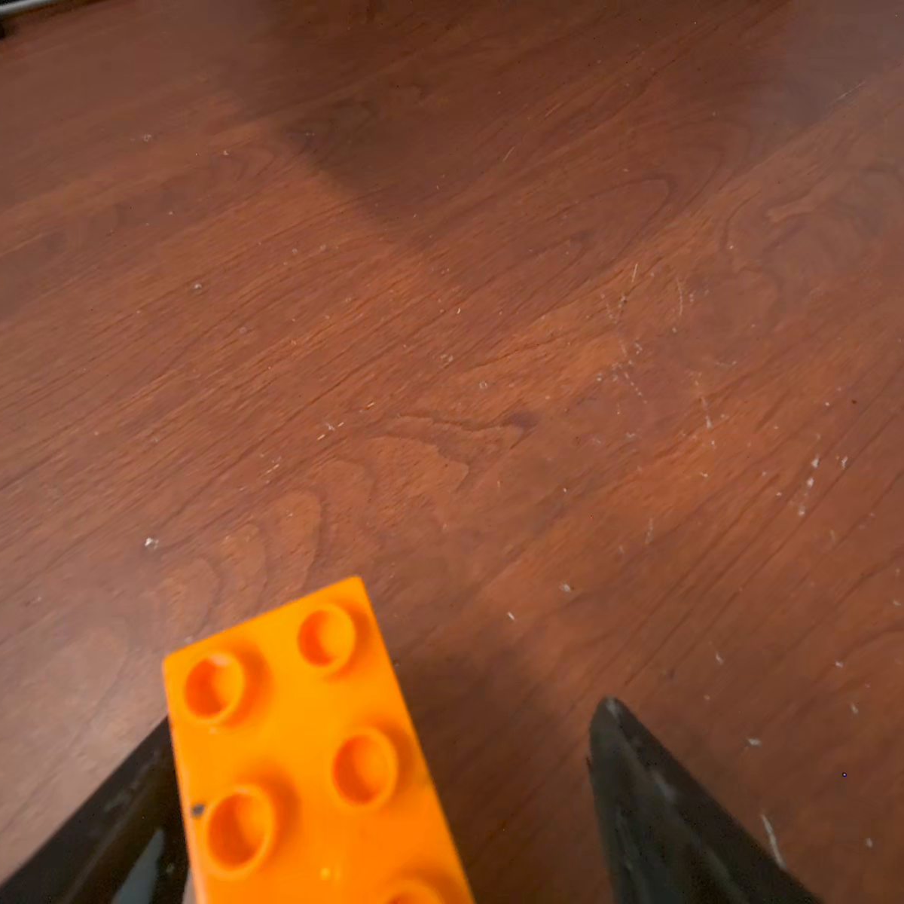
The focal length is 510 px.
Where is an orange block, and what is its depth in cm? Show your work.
Location: (306, 789)
Opposite edges: (185, 818), (416, 739)
Span in the image = sqrt((416 - 185)^2 + (818 - 739)^2) = 244 px
Real span ≈ 2.9 cm
Distance = focal length * real span / span in the image = 510 * 2.9 / 244 = 6.1 cm
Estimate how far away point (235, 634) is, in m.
0.070
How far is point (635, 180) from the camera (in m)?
0.214
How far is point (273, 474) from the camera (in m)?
0.154
